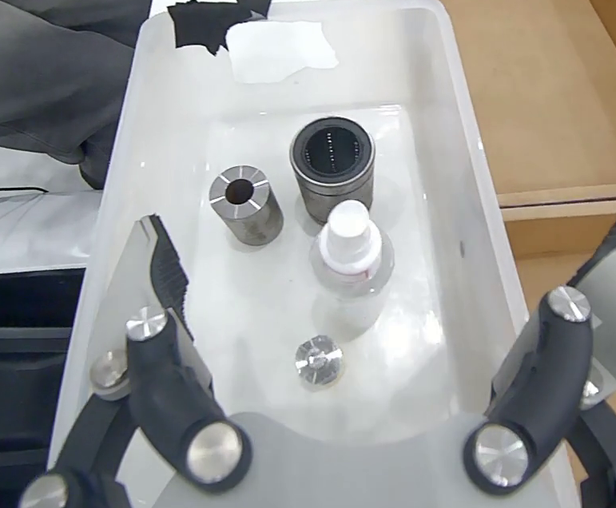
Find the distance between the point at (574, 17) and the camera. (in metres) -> Somewhere near 0.312 metres.
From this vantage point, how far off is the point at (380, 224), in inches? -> 11.2 inches, roughly.
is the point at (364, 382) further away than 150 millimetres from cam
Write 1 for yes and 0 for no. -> 1
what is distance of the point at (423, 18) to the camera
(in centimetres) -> The point at (423, 18) sits about 22.8 centimetres away.
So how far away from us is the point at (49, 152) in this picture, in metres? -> Close to 0.513 metres.
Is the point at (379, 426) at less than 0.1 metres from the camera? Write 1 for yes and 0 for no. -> 0
